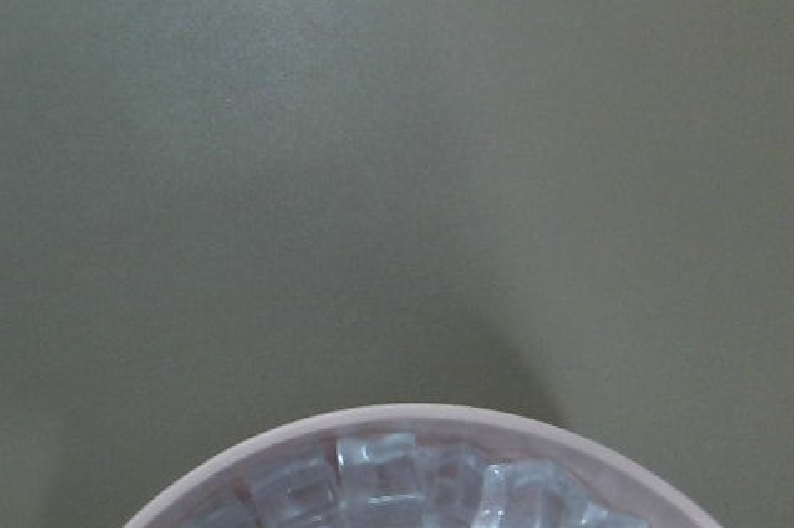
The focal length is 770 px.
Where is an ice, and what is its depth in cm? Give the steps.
Position in the image: (383, 498)
Opposite edges: (342, 493), (422, 487)
Apparent size = √((422 − 342)² + (493 − 487)²) = 80 px
Actual size ≈ 2.2 cm
Distance = focal length × actual size ÷ apparent size = 770 × 2.2 ÷ 80 = 21.2 cm
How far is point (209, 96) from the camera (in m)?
0.296
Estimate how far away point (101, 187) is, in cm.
29.5
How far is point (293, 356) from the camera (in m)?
0.286
